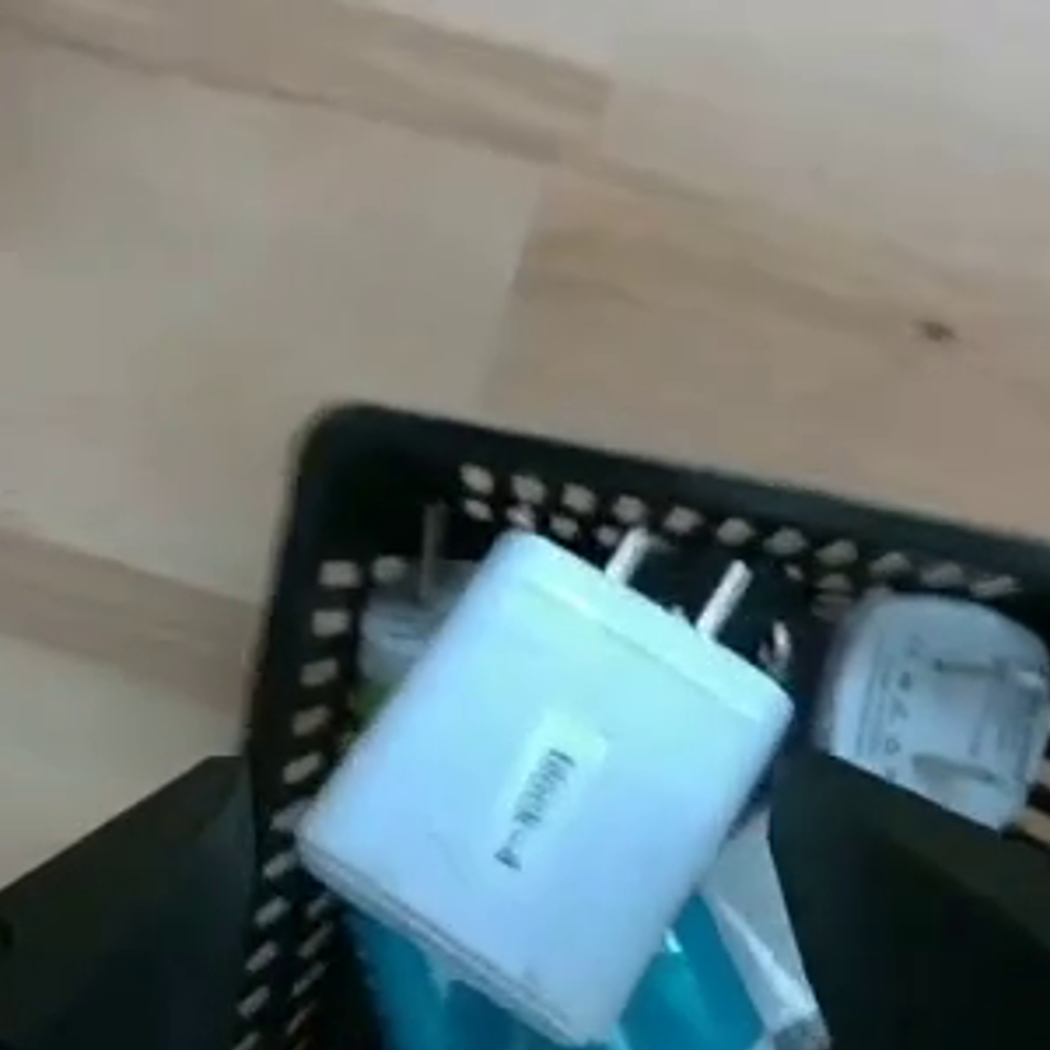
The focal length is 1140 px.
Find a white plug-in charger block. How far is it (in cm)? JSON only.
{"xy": [526, 806], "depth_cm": 13.1}
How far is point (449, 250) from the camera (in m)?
0.188
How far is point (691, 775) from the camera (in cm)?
13.1
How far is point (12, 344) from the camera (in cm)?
19.7
